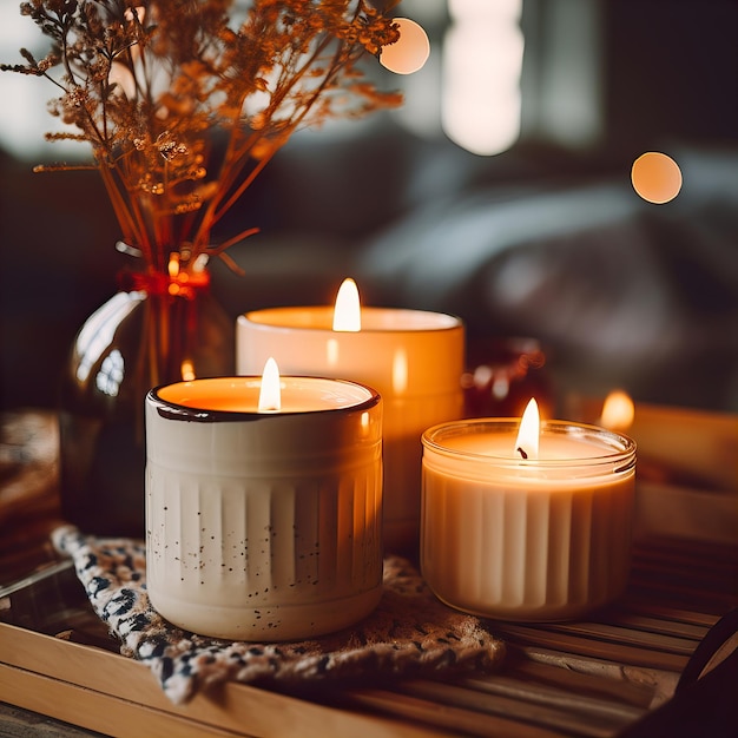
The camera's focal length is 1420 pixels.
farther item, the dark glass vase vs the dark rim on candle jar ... the dark glass vase
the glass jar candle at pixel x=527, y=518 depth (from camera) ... 53.1 cm
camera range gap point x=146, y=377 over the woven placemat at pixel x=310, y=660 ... 12.6 cm
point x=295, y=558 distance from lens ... 50.8 cm
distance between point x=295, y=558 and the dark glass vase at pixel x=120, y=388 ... 14.7 cm
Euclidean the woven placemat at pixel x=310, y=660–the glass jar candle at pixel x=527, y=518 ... 10.0 cm
